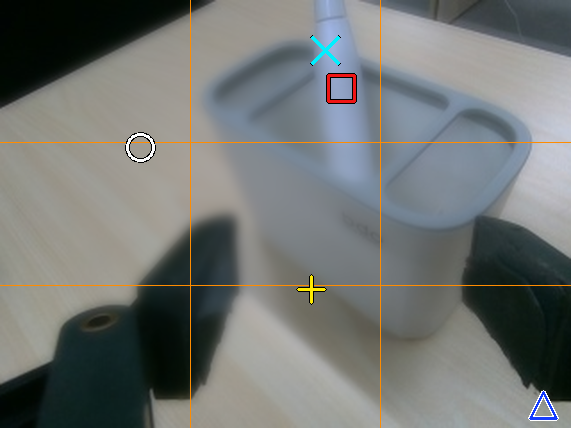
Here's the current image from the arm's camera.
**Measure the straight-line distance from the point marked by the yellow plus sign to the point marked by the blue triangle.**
Roughly 13.9 cm in a straight line.

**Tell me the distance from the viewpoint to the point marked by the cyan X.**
About 18.0 cm.

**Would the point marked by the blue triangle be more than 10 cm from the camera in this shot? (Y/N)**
Y

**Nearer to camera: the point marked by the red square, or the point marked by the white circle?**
The point marked by the red square is closer to the camera.

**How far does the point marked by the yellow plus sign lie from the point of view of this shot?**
About 24.7 cm.

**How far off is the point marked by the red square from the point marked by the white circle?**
Roughly 23.9 cm.

